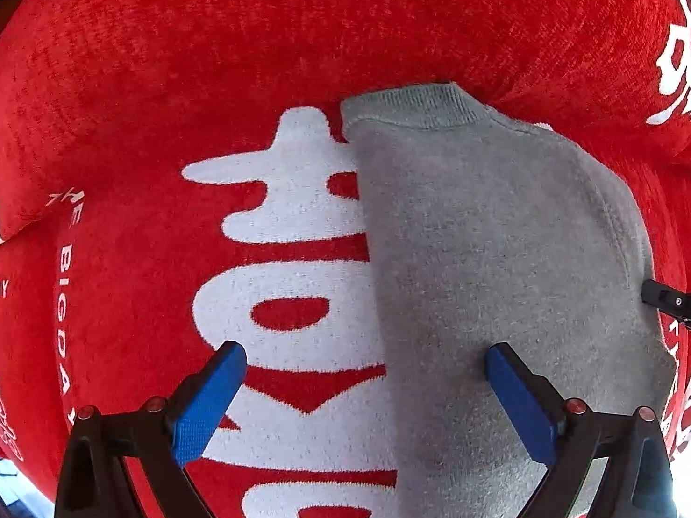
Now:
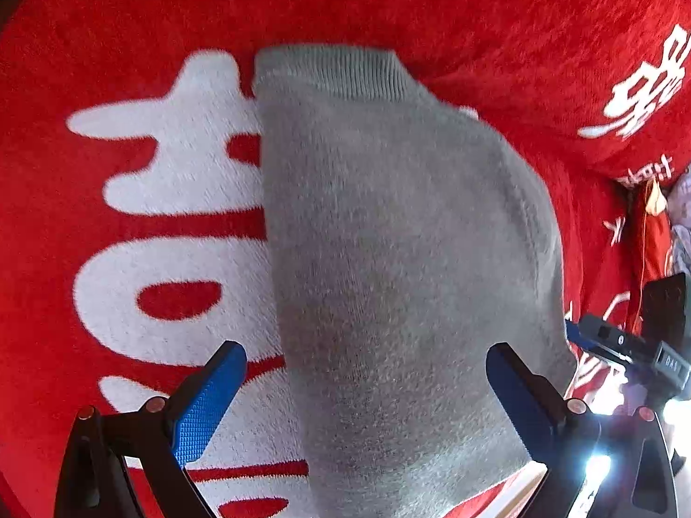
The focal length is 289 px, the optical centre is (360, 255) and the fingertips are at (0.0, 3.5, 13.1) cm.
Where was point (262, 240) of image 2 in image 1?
[365, 260]
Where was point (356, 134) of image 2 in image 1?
[439, 159]
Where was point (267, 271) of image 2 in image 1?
[370, 285]
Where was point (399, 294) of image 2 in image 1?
[488, 292]
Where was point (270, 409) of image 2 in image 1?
[368, 414]
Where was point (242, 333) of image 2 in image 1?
[346, 341]
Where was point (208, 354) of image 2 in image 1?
[313, 360]
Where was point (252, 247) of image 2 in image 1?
[357, 267]
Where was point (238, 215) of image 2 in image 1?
[343, 240]
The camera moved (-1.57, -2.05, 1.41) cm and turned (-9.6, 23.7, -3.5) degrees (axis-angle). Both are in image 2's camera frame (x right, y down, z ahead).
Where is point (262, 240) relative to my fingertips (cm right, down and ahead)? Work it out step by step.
Same point in image 1: (365, 260)
Lens distortion: small
Without the rotation = (365, 260) rotated by (9.6, -23.7, 3.5) degrees = (239, 205)
Parallax in y = 205 - 240 = -35 px
Pixels from centre = 205 - 255 = -50 px
Depth = (focal length × move down - pixels from centre × move ahead) / parallax = (289 × (-2.05) - (-50) × 1.41) / (-35) = (-592.45 - (-70.5)) / (-35) = -521.95 / (-35) = 14.9 cm
Right of the camera ≈ -5.3 cm
Down from the camera ≈ -0.8 cm
Offset = (right, down, depth) - fingertips = (-5.3, -0.8, 14.9) - (0.0, 3.5, 13.1) = (-5.3, -4.3, 1.8) cm
Would closing now pinch that exact spot? no
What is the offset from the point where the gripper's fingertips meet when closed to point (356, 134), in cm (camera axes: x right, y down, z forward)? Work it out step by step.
Same point in image 1: (439, 159)
Lens distortion: too large to triangulate
Estimated depth ≈ 14.0 cm
Right of the camera ≈ -0.2 cm
Down from the camera ≈ -6.3 cm
Offset = (right, down, depth) - fingertips = (-0.2, -6.3, 14.0) - (0.0, 3.5, 13.1) = (-0.2, -9.8, 0.9) cm
Would closing now pinch that exact spot? no
